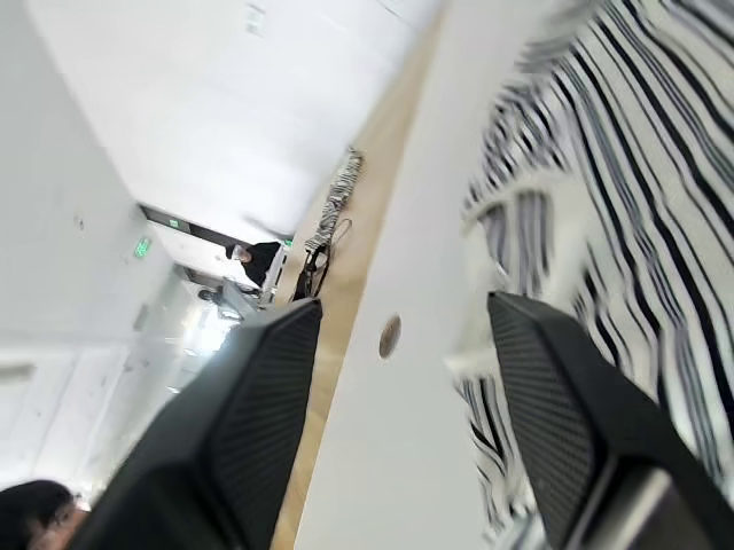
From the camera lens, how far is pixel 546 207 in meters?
0.210

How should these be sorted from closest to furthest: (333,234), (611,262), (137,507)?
(137,507)
(611,262)
(333,234)

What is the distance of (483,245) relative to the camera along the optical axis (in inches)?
10.25

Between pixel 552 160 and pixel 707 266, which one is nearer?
pixel 707 266

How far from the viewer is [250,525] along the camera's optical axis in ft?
0.208

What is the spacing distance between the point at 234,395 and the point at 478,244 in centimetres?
23.6

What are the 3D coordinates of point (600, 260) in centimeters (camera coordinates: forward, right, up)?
(16.5, 10.4, 1.5)

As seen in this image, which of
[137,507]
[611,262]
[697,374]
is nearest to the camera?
[137,507]

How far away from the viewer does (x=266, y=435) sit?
0.225ft

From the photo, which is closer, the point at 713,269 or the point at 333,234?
the point at 713,269

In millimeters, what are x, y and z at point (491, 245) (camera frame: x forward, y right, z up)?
(250, 79, 34)

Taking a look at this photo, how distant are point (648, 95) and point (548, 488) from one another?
0.201 metres

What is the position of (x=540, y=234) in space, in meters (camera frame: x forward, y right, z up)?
(0.208, 0.095, 0.035)

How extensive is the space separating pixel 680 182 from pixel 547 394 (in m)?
0.138

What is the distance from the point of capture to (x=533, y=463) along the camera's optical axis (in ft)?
0.247

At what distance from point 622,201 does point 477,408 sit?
133 millimetres

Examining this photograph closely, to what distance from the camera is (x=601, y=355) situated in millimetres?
65

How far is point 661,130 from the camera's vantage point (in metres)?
0.161

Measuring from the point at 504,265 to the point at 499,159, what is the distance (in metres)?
0.107

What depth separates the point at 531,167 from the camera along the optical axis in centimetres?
23.9

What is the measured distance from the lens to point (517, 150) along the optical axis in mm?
264

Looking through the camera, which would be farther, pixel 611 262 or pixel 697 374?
pixel 611 262

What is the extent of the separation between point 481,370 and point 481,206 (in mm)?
138
